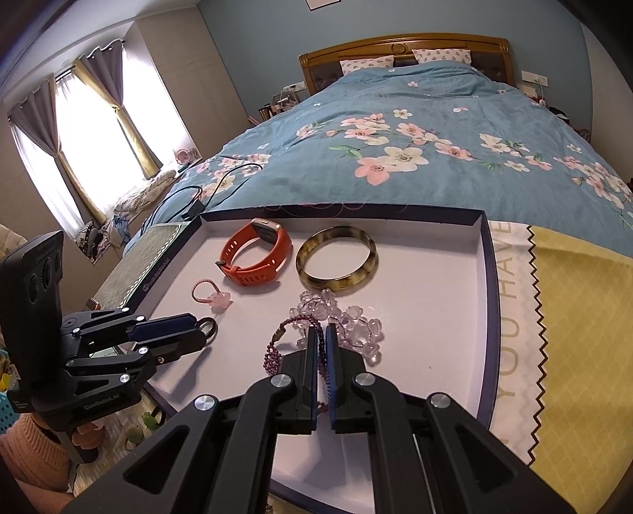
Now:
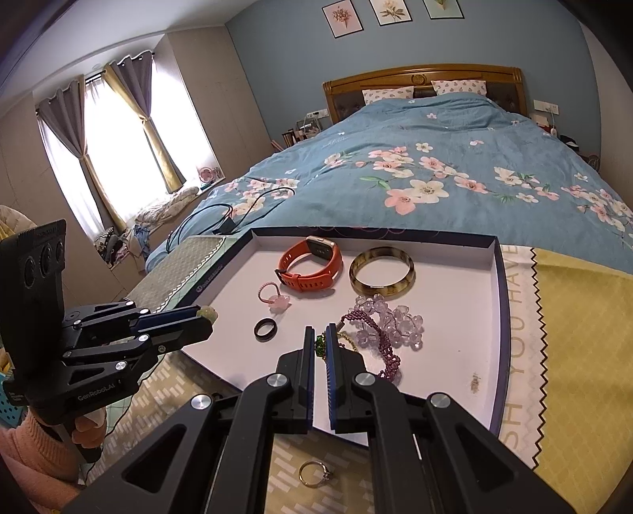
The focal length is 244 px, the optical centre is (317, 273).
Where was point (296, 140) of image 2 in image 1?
[272, 115]
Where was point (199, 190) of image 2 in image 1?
[176, 173]
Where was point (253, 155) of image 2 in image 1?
[230, 133]
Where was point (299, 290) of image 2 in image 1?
[241, 285]
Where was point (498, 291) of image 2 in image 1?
[486, 282]
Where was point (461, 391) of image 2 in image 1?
hidden
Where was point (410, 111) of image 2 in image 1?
[389, 79]
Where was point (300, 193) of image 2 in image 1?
[266, 168]
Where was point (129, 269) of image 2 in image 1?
[111, 261]
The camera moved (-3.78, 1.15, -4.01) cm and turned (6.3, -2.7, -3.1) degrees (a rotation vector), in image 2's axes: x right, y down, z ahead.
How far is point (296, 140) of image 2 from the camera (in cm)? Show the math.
Match in image 1: (272, 115)
Lens distortion: too large to triangulate
Depth: about 218.8 cm
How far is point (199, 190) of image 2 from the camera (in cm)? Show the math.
Match in image 1: (176, 173)
Lens distortion: too large to triangulate
Depth: about 210.3 cm
